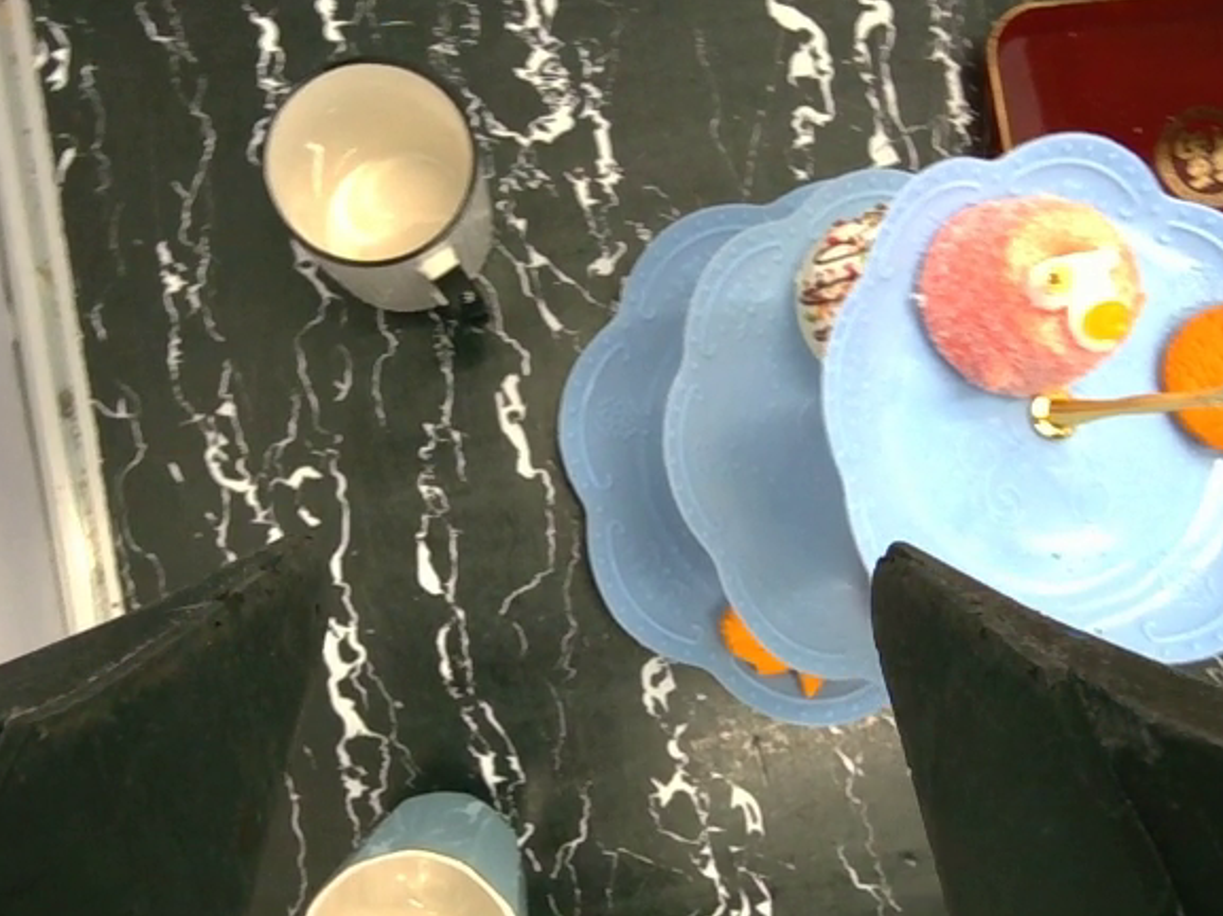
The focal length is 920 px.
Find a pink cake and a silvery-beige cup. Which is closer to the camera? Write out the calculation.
Pink cake: pixel (1029, 300), depth ≈ 23.2 cm
Silvery-beige cup: pixel (374, 168), depth ≈ 39.5 cm
Depths: 23.2 < 39.5
Closer: pink cake
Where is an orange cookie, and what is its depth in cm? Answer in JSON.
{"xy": [1211, 346], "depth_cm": 26.3}
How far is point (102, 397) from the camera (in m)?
0.452
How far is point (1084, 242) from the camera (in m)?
0.233
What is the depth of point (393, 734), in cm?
44.5
